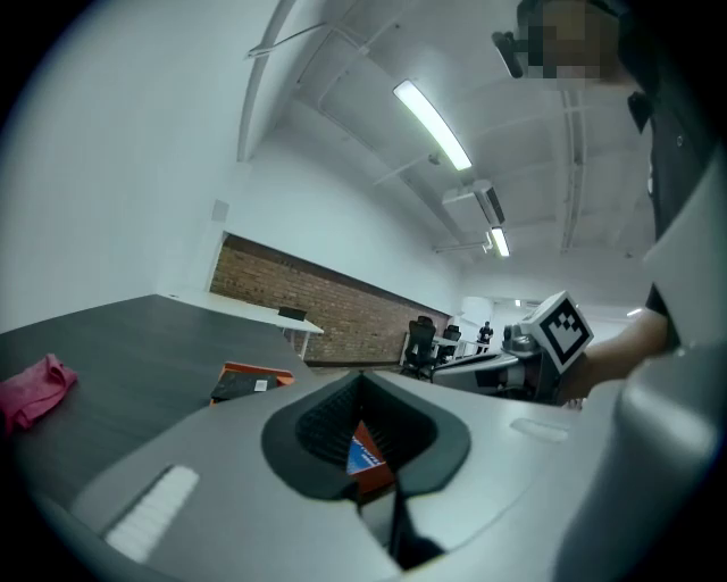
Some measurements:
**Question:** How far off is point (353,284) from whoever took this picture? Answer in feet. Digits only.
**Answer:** 8.1

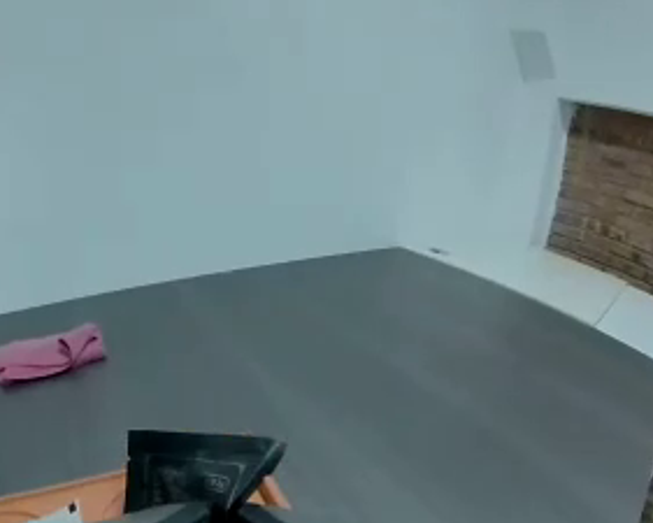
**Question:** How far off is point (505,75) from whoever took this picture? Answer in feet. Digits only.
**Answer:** 4.2

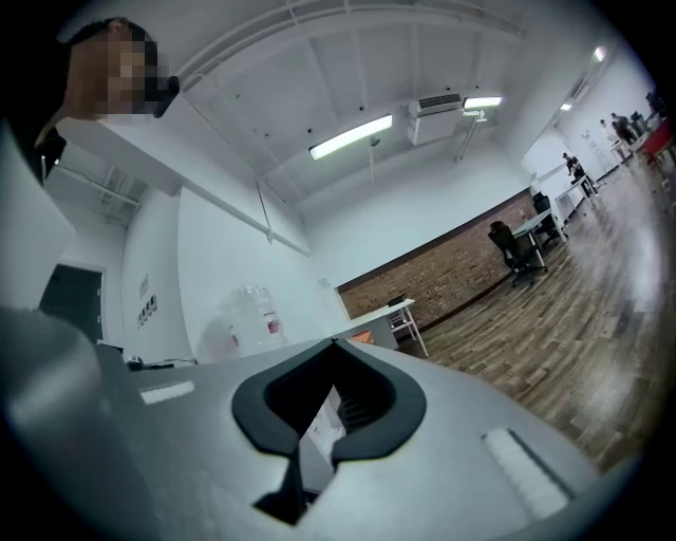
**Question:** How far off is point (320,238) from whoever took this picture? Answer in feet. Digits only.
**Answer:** 9.7

